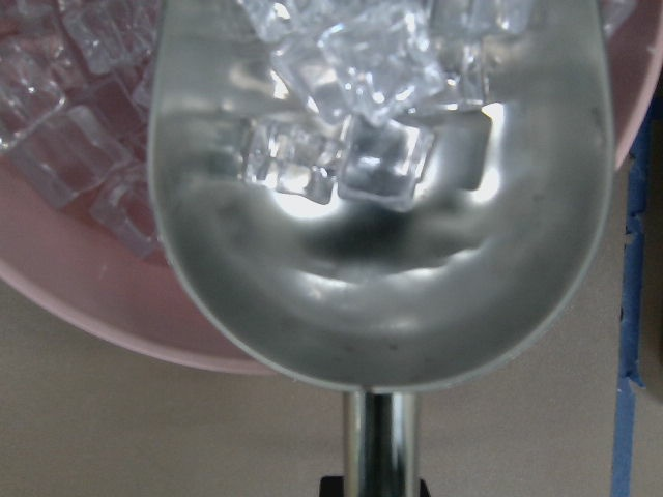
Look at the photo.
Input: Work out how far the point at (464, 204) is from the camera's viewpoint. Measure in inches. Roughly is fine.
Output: 5 in.
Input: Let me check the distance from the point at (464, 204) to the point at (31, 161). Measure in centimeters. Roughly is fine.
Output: 13 cm.
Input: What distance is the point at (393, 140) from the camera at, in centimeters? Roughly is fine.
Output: 12 cm.
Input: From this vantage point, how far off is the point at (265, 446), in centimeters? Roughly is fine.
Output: 22 cm.
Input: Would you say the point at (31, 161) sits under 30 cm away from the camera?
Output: Yep.
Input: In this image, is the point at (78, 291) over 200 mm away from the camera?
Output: Nope.
